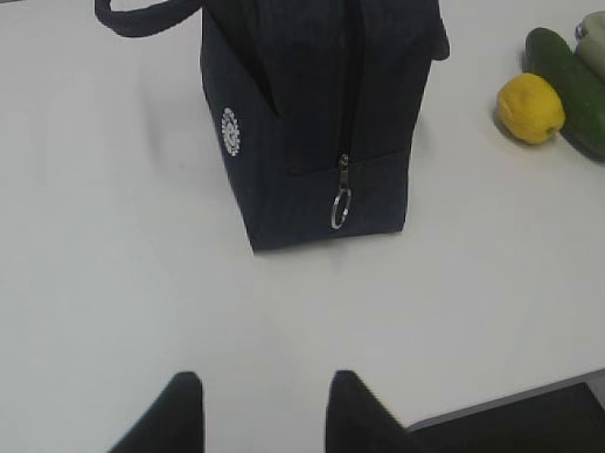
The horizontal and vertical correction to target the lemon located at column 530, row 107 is 220 millimetres right and 23 millimetres up.
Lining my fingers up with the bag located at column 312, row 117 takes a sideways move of 29 millimetres right.
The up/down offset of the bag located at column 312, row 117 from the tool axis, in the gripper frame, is 35 millimetres up.
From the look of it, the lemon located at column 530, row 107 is 472 millimetres from the camera.
